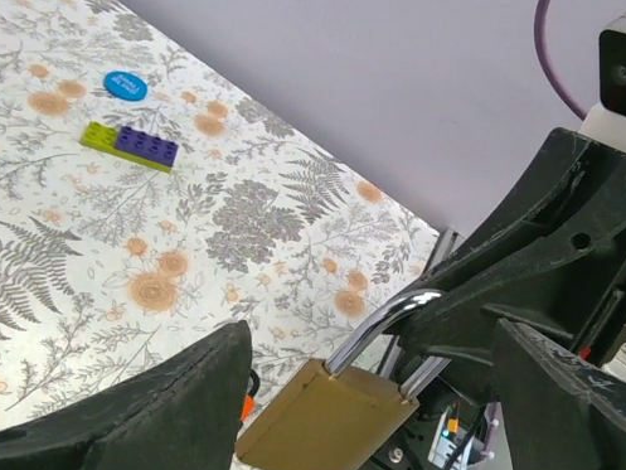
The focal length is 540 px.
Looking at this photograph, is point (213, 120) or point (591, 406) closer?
point (591, 406)

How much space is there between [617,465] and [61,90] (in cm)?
71.5

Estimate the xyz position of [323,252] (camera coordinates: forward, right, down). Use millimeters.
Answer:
(677, 14, 22)

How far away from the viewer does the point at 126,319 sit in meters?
0.52

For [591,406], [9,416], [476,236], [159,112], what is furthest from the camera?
[159,112]

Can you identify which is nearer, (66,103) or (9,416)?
(9,416)

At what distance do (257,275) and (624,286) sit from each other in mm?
441

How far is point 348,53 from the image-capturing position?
0.75 meters

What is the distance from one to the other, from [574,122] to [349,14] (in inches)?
12.76

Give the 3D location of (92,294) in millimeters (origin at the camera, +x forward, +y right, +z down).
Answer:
(518, -198, 55)

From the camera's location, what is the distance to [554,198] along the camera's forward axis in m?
0.22

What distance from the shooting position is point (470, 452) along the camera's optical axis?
22.22 inches

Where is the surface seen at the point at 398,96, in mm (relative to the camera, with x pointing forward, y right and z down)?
(753, 120, -191)

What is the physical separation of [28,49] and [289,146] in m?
0.33

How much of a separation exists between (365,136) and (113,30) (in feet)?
1.22

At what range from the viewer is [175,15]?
0.84 m

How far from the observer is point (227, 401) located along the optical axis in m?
0.13

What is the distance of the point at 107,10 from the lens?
812mm

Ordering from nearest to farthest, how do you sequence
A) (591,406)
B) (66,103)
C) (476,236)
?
(591,406) → (476,236) → (66,103)

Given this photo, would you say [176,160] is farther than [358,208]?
No

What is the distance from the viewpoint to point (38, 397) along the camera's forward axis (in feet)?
1.45

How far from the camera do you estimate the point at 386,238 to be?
2.449 ft

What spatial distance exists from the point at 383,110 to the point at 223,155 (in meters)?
0.23
